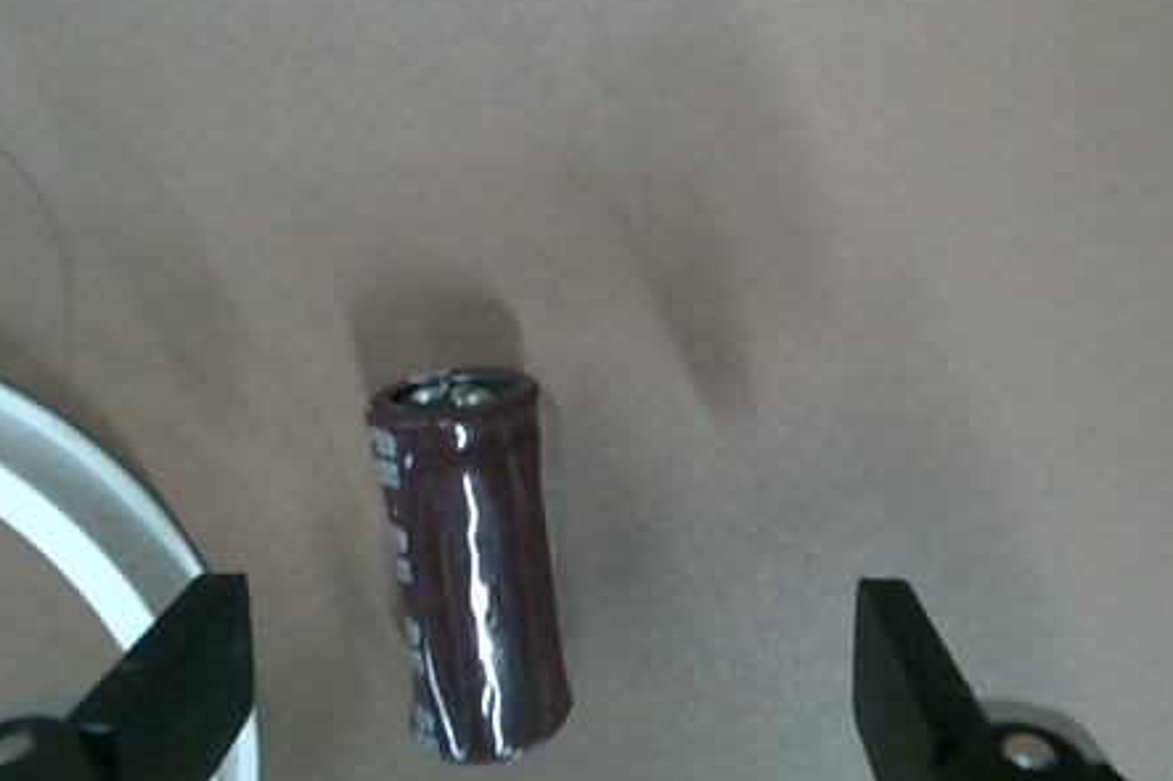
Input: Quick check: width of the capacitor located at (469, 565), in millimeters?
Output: 25 millimeters
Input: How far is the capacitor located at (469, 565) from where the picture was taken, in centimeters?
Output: 16.9 centimeters
